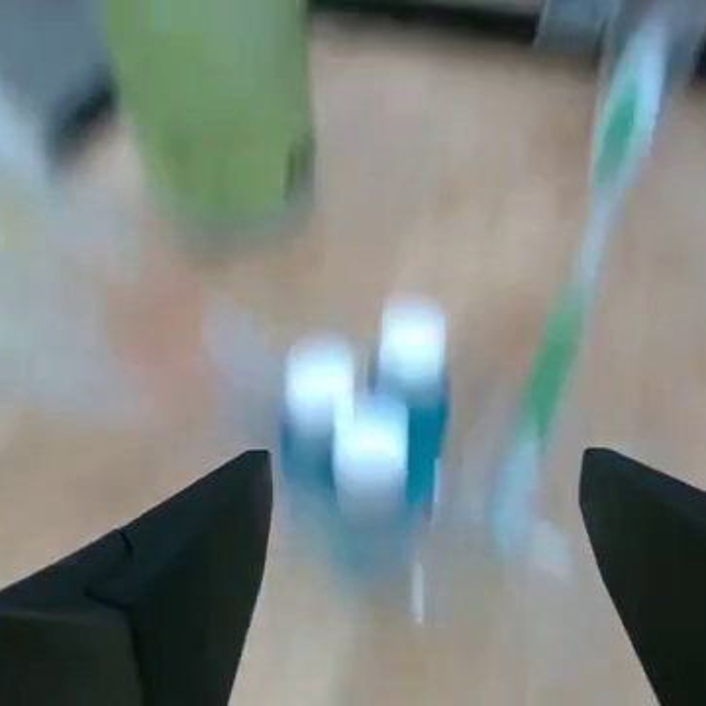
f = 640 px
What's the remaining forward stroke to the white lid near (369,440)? 3 in or so.
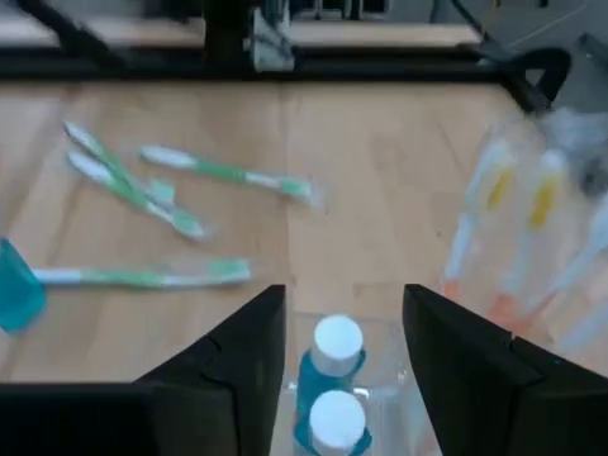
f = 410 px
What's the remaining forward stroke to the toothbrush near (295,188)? 11 in or so.
